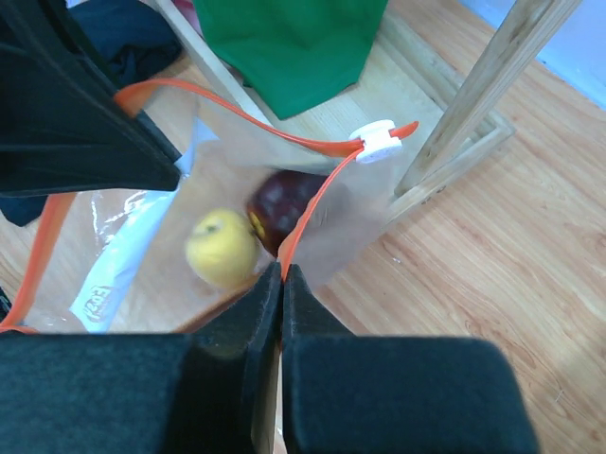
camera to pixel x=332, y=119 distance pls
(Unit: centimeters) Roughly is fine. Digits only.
47
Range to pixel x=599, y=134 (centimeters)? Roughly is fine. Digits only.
47
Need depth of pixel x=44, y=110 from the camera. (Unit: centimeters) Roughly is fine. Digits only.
14
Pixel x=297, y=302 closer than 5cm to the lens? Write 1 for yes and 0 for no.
0
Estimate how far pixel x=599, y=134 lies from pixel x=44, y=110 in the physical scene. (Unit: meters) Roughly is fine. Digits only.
0.59
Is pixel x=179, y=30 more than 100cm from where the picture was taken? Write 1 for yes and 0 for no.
0
